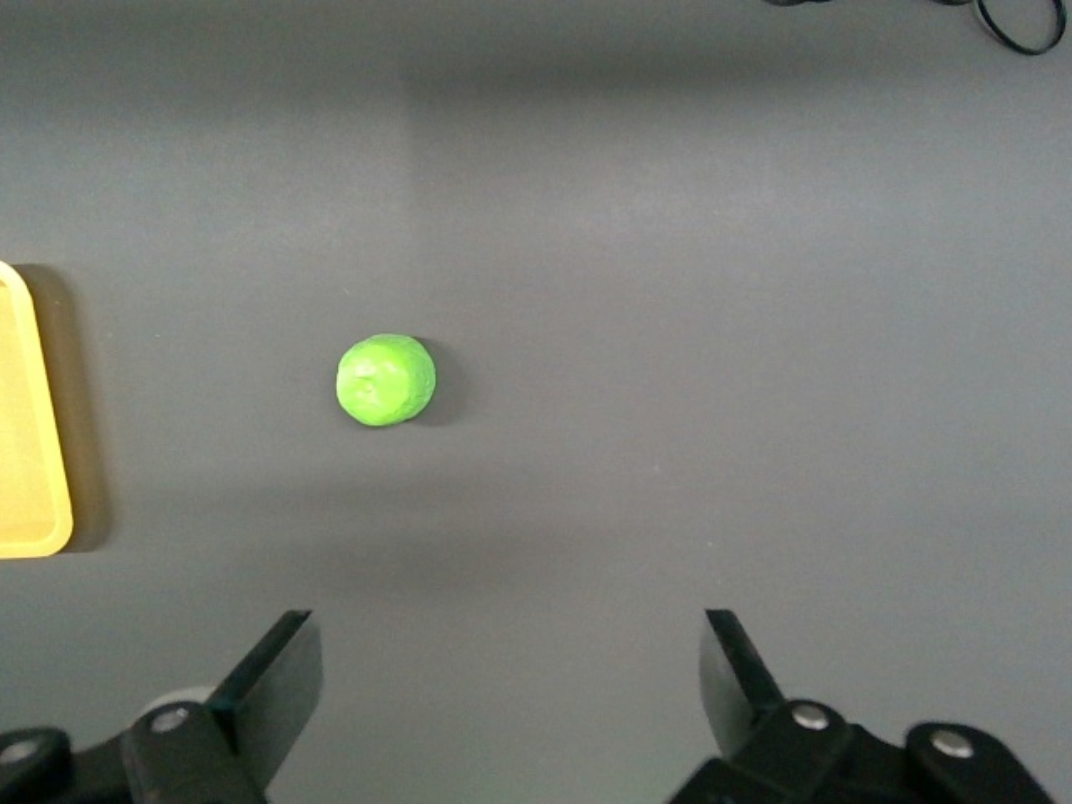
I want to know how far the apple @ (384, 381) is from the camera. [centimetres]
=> The apple @ (384, 381) sits 49.8 cm from the camera.
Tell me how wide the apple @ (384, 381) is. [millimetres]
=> The real width of the apple @ (384, 381) is roughly 82 mm.
